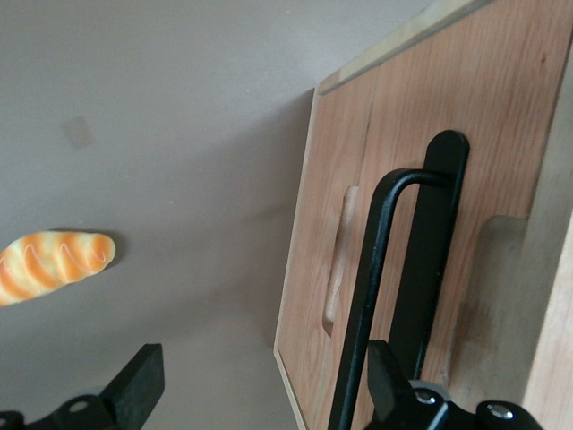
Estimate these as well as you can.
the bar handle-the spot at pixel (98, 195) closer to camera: The bar handle
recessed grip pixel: (336, 260)
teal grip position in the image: No teal grip in view
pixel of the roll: (54, 266)
